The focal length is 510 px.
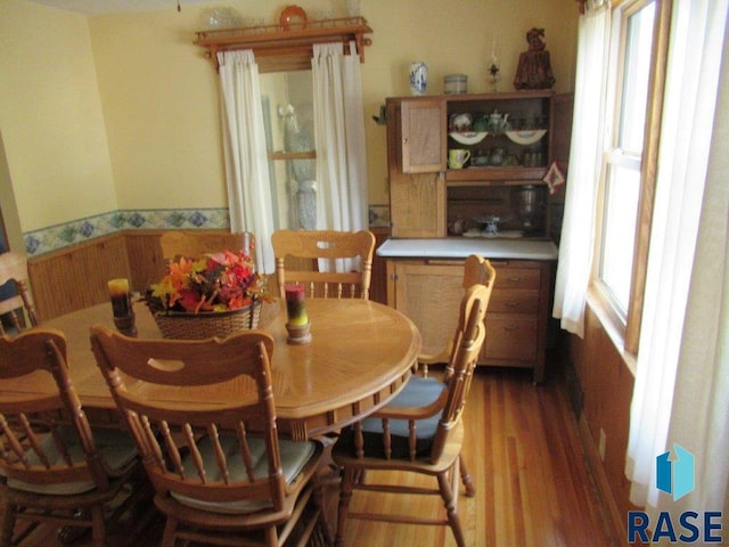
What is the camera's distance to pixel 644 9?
2070mm

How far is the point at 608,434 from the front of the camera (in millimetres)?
2006

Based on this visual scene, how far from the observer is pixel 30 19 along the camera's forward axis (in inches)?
128

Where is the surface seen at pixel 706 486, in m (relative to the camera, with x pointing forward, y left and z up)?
(1.00, -0.67, -0.41)

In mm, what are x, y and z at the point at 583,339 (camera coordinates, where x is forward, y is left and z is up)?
(2539, -1084, -324)

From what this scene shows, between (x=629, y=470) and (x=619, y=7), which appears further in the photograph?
(x=619, y=7)

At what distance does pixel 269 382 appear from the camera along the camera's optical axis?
4.02 ft

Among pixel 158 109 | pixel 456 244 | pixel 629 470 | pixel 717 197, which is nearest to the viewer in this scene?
pixel 717 197

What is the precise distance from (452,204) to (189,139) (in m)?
2.00

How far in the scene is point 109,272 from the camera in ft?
13.1

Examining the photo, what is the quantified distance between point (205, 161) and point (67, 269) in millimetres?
1223

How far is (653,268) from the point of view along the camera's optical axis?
4.58 feet

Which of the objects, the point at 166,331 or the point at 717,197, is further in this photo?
the point at 166,331

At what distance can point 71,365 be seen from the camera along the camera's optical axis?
68.0 inches

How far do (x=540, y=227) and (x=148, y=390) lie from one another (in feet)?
8.63

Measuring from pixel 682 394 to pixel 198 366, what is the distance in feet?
3.49

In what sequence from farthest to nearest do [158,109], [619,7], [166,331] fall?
[158,109] → [619,7] → [166,331]

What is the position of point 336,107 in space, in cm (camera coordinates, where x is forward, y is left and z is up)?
(342, 19, 110)

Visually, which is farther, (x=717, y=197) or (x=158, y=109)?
(x=158, y=109)

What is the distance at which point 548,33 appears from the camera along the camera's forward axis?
3125 mm

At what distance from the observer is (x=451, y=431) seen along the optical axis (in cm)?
174

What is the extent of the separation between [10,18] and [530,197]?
3384 millimetres

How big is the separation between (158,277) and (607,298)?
336 centimetres
